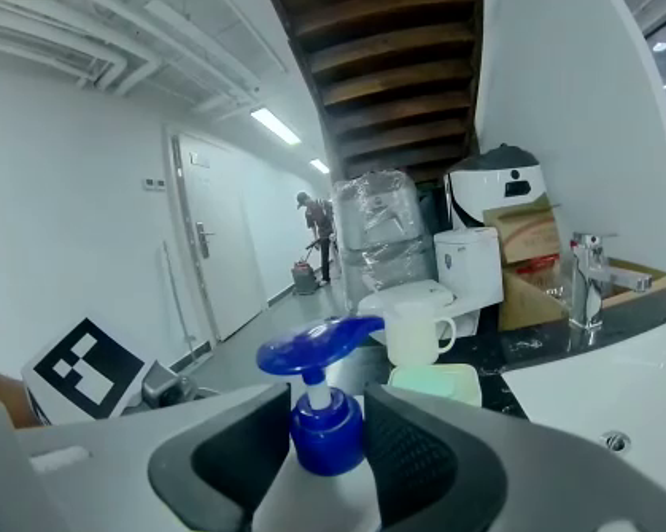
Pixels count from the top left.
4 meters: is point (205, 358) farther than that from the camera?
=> Nope
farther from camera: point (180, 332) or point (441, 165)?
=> point (441, 165)
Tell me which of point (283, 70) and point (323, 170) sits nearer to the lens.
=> point (283, 70)
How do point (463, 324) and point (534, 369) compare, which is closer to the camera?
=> point (534, 369)
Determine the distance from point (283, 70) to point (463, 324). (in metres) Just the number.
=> 2.41
